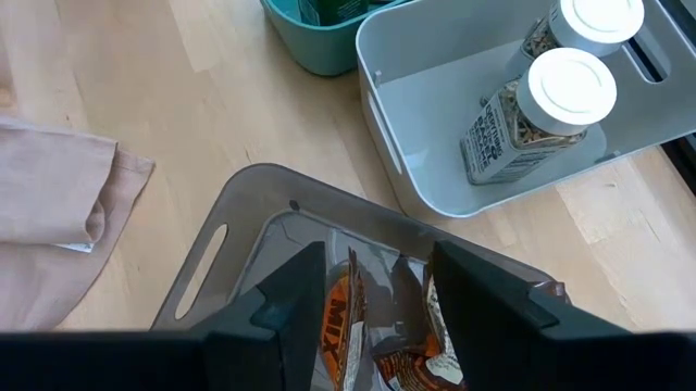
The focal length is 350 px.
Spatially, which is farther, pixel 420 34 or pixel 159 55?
pixel 159 55

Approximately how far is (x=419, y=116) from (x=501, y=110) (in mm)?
88

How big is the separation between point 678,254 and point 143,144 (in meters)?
0.427

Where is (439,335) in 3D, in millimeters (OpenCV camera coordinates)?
(54, 82, 202)

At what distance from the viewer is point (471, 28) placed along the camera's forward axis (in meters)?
0.269

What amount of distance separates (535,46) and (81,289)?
1.147ft

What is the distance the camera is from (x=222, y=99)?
29.5cm

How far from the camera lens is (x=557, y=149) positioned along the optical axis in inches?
7.92

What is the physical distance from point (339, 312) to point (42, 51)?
34.2 cm

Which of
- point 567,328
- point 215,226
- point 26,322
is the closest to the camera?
point 567,328

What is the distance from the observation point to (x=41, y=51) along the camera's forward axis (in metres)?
0.304

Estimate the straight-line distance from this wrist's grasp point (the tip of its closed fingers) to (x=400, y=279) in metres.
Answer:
0.160

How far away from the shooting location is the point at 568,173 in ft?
0.905

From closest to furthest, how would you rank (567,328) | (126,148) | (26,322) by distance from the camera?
(567,328)
(26,322)
(126,148)

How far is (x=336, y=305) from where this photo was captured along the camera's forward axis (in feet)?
0.653

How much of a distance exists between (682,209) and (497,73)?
17.9 cm

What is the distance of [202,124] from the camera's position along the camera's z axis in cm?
28.9

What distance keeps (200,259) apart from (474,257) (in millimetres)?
159

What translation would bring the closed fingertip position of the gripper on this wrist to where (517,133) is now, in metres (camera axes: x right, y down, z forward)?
(0.085, -0.053, 0.088)

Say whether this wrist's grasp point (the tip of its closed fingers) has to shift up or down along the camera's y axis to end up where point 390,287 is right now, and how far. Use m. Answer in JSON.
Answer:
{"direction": "down", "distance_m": 0.050}

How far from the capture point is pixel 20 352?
0.113ft

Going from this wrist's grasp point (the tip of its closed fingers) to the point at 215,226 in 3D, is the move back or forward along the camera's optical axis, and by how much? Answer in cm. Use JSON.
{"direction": "forward", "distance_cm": 8.8}

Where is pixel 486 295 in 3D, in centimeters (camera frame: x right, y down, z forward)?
(2.9, 2.1, 7.2)

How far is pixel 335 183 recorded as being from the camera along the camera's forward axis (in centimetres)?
27.8

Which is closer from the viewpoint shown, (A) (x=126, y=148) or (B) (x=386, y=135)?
(B) (x=386, y=135)

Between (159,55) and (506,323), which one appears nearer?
(506,323)

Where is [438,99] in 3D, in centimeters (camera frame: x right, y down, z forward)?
(7.7, -8.0, 29.4)
